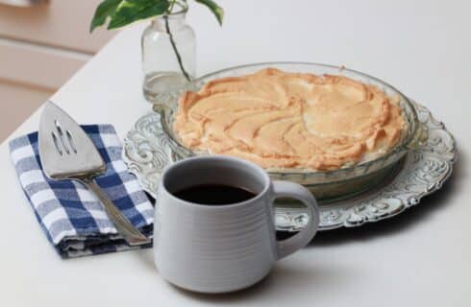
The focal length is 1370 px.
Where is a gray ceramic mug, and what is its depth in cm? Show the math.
Pixel: (223, 228)
Edges: (154, 242), (315, 205)
Size in the image = √((315 - 154)² + (242 - 205)²) = 165 px
Physical size ≈ 13.3 cm
Depth = focal length × physical size / size in the image = 1370 × 13.3 / 165 = 110.4 cm
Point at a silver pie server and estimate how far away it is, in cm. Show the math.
Pixel: (77, 163)
Edges: (42, 111), (138, 244)
Size in the image = √((138 - 42)² + (244 - 111)²) = 164 px
Physical size ≈ 15.2 cm
Depth = focal length × physical size / size in the image = 1370 × 15.2 / 164 = 127.0 cm
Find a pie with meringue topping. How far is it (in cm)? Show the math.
Pixel: (290, 120)
Edges: (175, 116), (406, 124)
Size in the image = √((406 - 175)² + (124 - 116)²) = 231 px
Physical size ≈ 21.8 cm
Depth = focal length × physical size / size in the image = 1370 × 21.8 / 231 = 129.3 cm
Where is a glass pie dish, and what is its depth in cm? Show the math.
Pixel: (314, 177)
Edges: (159, 105), (414, 147)
Size in the image = √((414 - 159)² + (147 - 105)²) = 258 px
Physical size ≈ 23.3 cm
Depth = focal length × physical size / size in the image = 1370 × 23.3 / 258 = 123.7 cm
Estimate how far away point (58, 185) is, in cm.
124.7
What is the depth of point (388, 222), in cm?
122.5
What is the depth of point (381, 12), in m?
1.692
